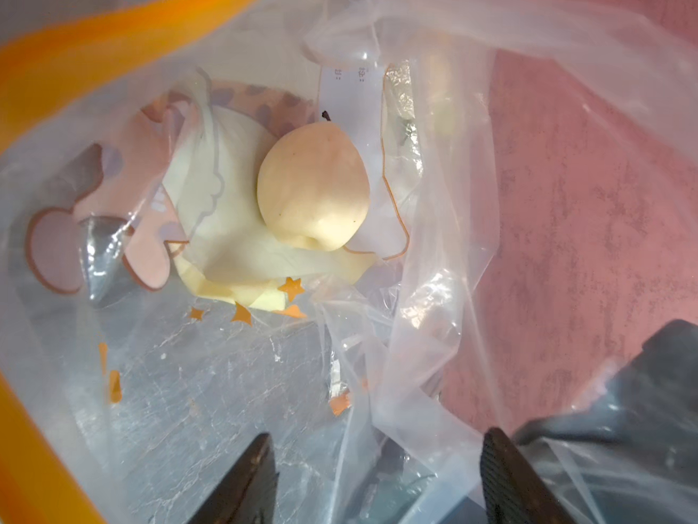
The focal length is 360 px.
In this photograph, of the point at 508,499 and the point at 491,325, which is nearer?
the point at 508,499

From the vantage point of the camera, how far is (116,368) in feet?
0.616

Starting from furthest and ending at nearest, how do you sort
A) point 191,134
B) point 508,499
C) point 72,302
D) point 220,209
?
point 220,209
point 191,134
point 72,302
point 508,499

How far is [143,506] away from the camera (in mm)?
208

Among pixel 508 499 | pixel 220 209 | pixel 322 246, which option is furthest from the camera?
pixel 322 246

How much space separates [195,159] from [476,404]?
0.661 m

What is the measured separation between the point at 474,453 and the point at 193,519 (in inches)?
17.68

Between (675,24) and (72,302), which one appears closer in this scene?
(72,302)

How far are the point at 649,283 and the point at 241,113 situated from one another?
60.5cm

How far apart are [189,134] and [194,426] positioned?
0.160 meters

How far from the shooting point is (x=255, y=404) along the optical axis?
27.4cm

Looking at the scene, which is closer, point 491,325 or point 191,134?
point 191,134

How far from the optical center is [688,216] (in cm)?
46.9

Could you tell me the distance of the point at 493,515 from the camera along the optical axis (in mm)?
87

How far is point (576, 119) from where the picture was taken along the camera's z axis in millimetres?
520

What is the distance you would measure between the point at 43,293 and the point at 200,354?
0.088m

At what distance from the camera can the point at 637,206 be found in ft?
1.635

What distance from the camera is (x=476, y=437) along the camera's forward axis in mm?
486

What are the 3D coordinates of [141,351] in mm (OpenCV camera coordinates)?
(-105, 42, 197)

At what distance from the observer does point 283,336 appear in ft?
0.958

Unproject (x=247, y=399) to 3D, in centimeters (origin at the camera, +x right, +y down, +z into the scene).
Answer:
(-7.0, 9.0, 26.5)

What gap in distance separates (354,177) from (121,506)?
208 millimetres

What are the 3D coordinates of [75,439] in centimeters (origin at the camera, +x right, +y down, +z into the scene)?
(-11.9, 7.3, 17.3)
